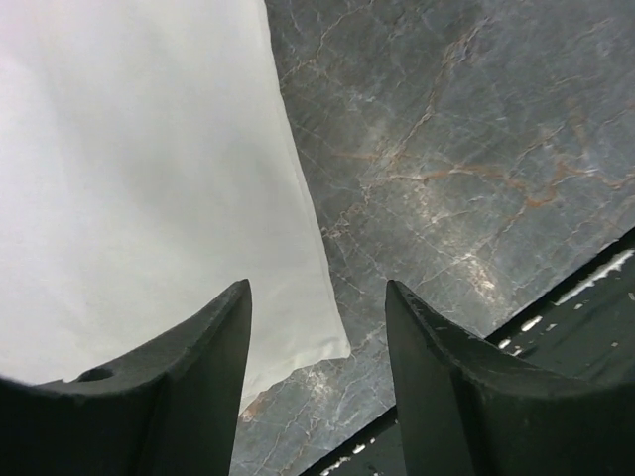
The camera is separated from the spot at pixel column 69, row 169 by 7.4 inches.
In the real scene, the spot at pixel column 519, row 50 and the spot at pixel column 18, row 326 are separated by 10.4 inches, point to point.
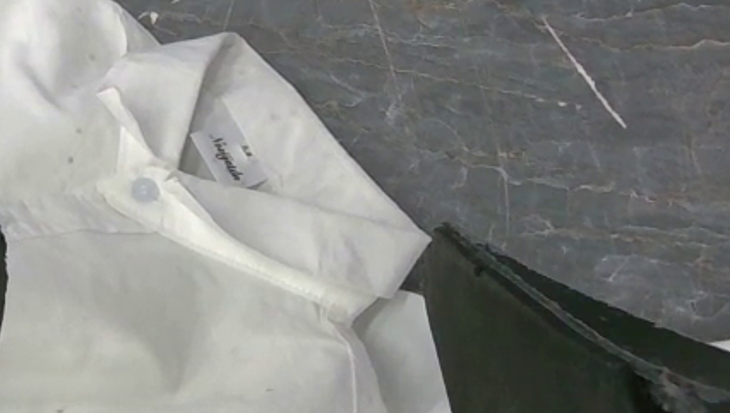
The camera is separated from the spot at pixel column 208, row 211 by 12.3 inches.
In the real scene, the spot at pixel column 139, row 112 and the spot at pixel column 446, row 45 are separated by 6.1 inches, point to point.
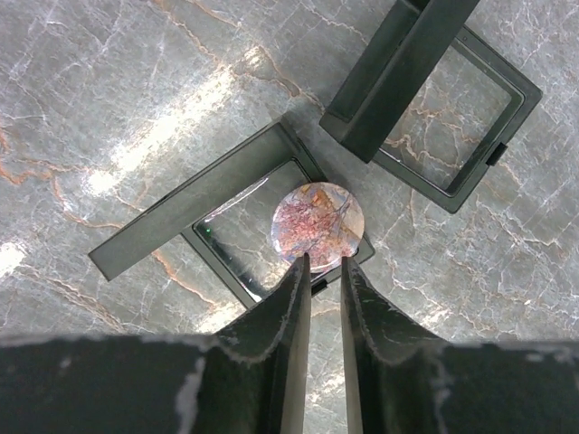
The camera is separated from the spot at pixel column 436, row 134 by 7.1 inches.
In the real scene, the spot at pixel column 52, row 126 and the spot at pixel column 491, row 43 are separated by 7.8 inches, point to point.
